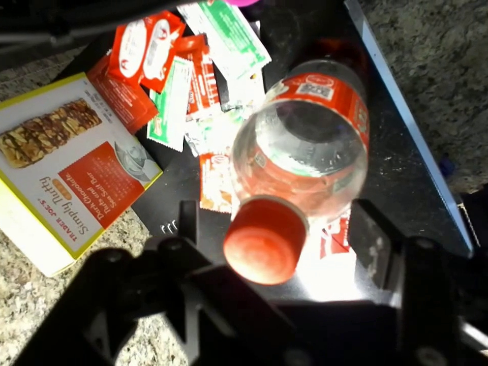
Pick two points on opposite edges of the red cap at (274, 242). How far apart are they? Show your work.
Real size ≈ 2.8 cm
Endpoints: (229, 227), (300, 252)
Size in the image = √((300 - 229)² + (252 - 227)²) = 75 px
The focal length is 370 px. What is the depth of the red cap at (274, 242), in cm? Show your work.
Depth = focal length × real size / size in the image = 370 × 2.8 / 75 = 13.8 cm
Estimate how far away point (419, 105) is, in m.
0.56
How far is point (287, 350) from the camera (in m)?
0.07
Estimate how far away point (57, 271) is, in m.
0.31
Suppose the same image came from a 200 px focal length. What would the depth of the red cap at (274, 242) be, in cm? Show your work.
Depth = focal length × real size / size in the image = 200 × 2.8 / 75 = 7.5 cm
